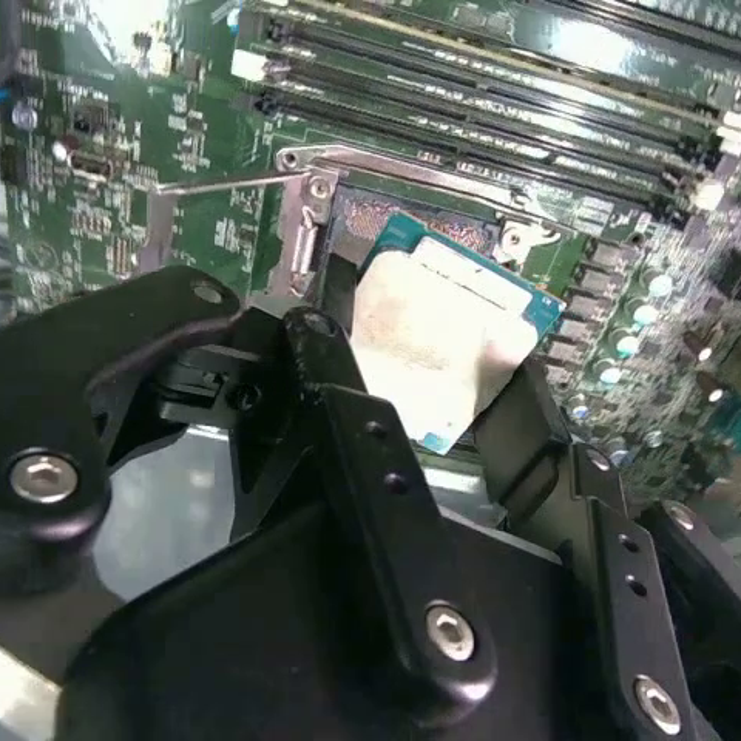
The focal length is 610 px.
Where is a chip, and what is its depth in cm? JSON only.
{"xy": [437, 345], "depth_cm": 14.6}
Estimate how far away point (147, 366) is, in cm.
9.0
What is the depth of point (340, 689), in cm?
6.2
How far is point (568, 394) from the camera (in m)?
0.258
